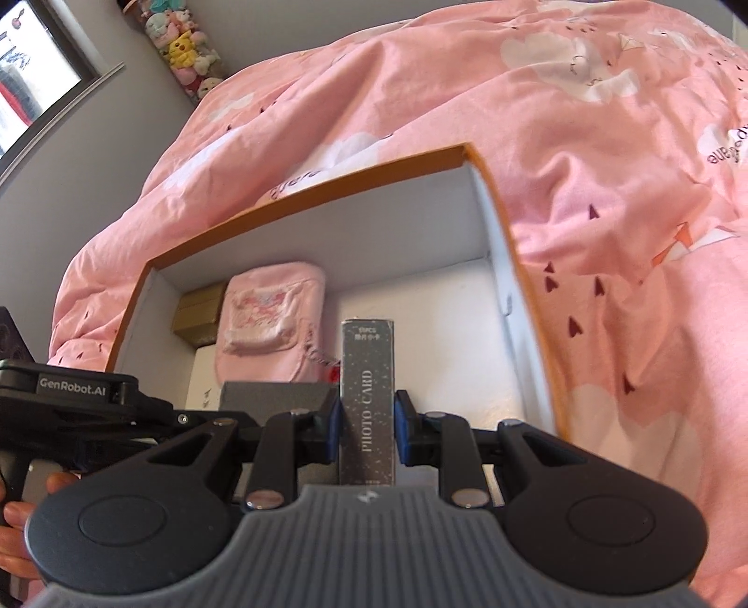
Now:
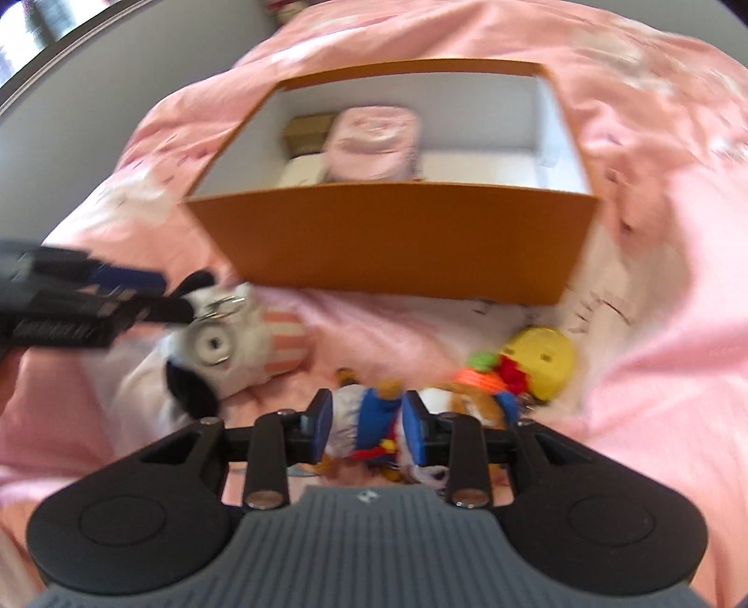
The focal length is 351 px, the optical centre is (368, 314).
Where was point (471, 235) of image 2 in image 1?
hidden
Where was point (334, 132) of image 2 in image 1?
[224, 320]
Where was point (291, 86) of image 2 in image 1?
[162, 264]
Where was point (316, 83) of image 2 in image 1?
[186, 255]
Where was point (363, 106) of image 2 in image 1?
[250, 271]
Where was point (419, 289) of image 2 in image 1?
hidden
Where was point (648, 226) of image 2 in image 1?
[660, 378]
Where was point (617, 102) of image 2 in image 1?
[582, 138]
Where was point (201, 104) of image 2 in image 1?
[105, 266]
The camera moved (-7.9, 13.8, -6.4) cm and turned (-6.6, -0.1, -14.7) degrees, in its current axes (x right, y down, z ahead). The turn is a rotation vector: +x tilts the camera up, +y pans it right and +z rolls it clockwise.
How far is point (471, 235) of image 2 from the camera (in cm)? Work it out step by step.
Match in image 1: hidden, so can't triangulate
Depth by eye ≈ 20.9 cm
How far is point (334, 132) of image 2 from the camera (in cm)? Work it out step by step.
Match in image 1: (224, 320)
Lens distortion: too large to triangulate
Depth by eye ≈ 33.0 cm
